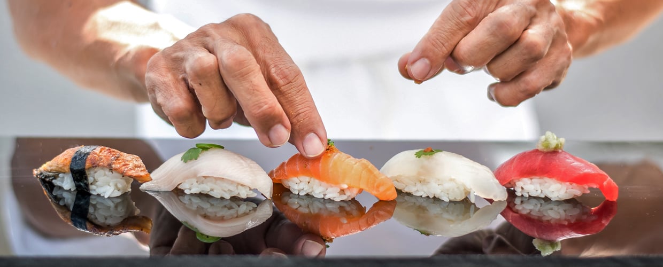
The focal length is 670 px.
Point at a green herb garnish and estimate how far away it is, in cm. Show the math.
Pixel: (198, 151)
Edge pixels: (182, 157), (223, 146)
Span in pixels = √((223 - 182)² + (157 - 146)²) = 42 px
Physical span ≈ 2.5 cm
Depth = focal length · physical span / span in pixels = 670 · 2.5 / 42 = 39.9 cm
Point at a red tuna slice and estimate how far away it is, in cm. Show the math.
Pixel: (557, 170)
Edge pixels: (500, 165), (616, 185)
Span in pixels = √((616 - 500)² + (185 - 165)²) = 118 px
Physical span ≈ 7.1 cm
Depth = focal length · physical span / span in pixels = 670 · 7.1 / 118 = 40.3 cm
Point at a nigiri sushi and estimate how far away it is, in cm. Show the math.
Pixel: (210, 174)
Edge pixels: (152, 171), (270, 179)
Span in pixels = √((270 - 152)² + (179 - 171)²) = 118 px
Physical span ≈ 6.9 cm
Depth = focal length · physical span / span in pixels = 670 · 6.9 / 118 = 39.2 cm
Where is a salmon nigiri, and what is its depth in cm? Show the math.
Pixel: (333, 177)
Edge pixels: (272, 170), (392, 183)
Span in pixels = √((392 - 272)² + (183 - 170)²) = 121 px
Physical span ≈ 7.0 cm
Depth = focal length · physical span / span in pixels = 670 · 7.0 / 121 = 38.8 cm
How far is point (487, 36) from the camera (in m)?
0.397
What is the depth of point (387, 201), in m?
0.384
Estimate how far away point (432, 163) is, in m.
0.403
